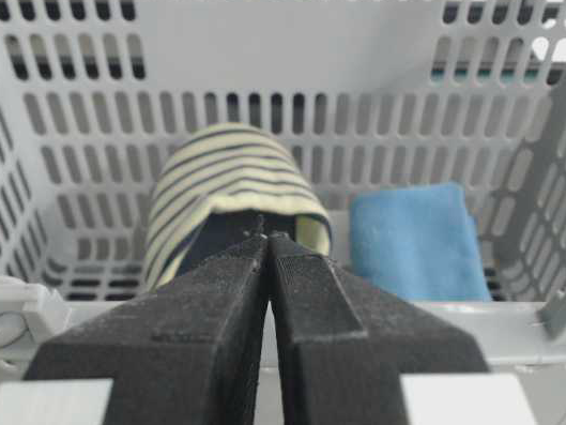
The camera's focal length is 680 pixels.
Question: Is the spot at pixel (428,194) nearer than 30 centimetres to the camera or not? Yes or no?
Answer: no

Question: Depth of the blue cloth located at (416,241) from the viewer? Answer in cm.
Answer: 41.9 centimetres

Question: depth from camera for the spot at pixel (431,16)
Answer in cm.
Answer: 43.5 centimetres

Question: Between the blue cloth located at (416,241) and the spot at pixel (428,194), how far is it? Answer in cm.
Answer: 4.1 centimetres

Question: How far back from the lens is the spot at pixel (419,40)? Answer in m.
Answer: 0.444 metres

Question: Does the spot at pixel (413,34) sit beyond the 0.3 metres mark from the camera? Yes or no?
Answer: yes

